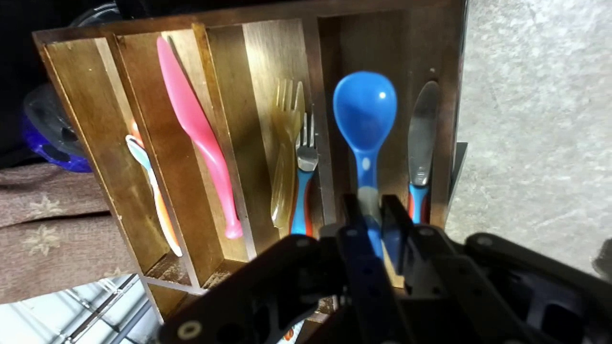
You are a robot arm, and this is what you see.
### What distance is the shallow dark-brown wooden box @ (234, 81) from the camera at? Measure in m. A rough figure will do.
0.24

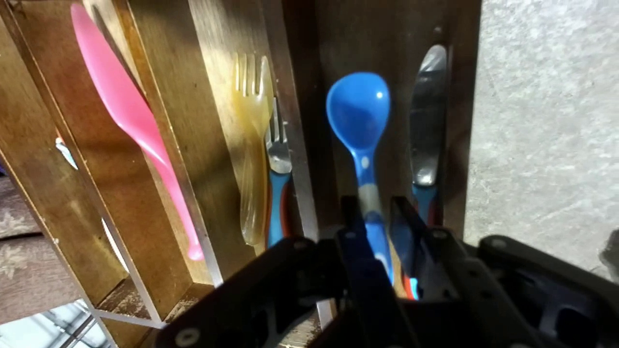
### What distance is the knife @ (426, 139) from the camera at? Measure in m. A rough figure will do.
0.17

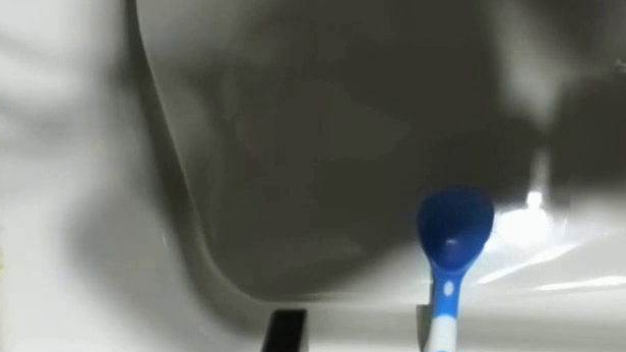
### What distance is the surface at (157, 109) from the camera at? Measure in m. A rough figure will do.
0.28

